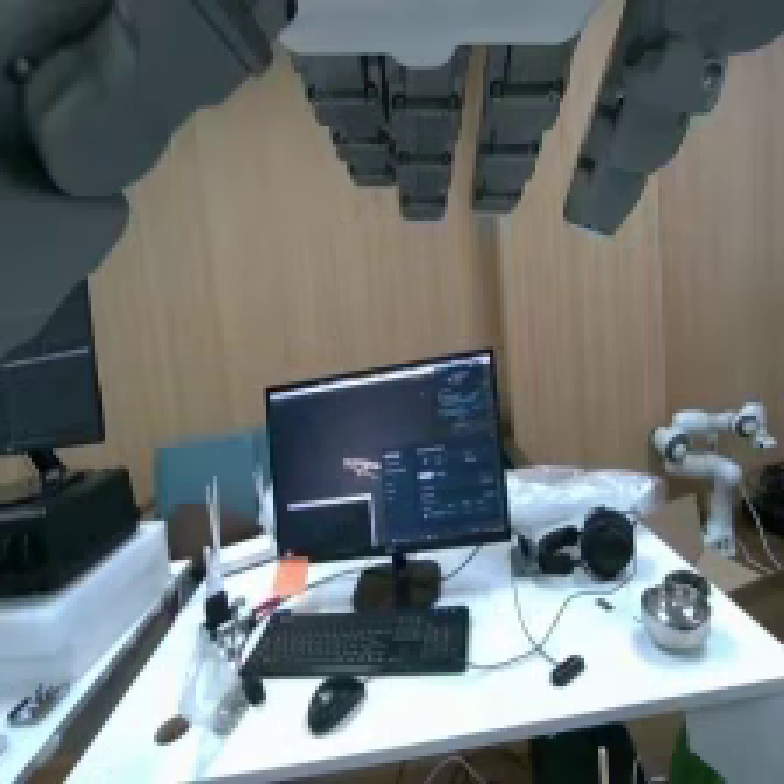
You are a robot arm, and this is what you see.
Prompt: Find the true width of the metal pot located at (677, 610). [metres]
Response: That'd be about 0.108 m.

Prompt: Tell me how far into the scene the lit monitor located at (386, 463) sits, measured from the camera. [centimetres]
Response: The depth is 111.0 cm.

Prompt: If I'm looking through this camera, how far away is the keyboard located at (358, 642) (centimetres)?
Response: That's 96.5 cm.

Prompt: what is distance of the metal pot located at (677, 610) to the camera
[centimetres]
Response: The camera is 84.5 cm from the metal pot located at (677, 610).

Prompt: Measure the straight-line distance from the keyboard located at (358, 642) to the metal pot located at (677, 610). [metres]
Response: The distance is about 0.594 m.

